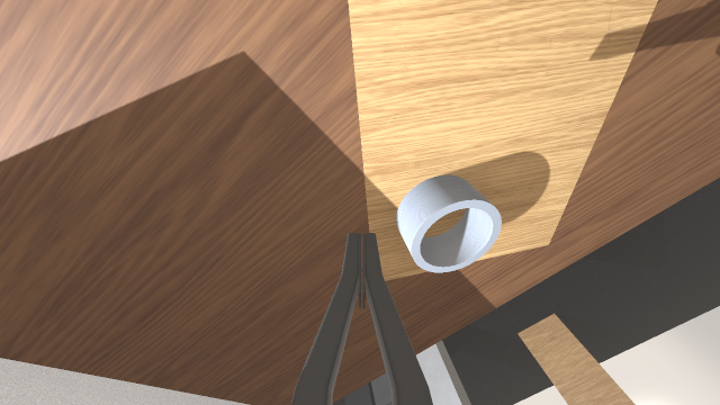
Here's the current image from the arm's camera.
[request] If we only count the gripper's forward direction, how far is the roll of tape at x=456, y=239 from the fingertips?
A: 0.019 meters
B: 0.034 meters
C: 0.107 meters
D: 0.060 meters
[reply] C
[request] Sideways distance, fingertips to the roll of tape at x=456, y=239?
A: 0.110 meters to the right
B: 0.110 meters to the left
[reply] A
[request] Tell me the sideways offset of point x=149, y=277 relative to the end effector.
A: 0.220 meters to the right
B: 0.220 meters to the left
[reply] B
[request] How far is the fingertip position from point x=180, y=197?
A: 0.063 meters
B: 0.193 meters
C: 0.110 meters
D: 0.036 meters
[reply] B
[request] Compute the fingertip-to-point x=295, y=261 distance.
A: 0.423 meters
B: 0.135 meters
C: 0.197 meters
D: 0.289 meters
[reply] C
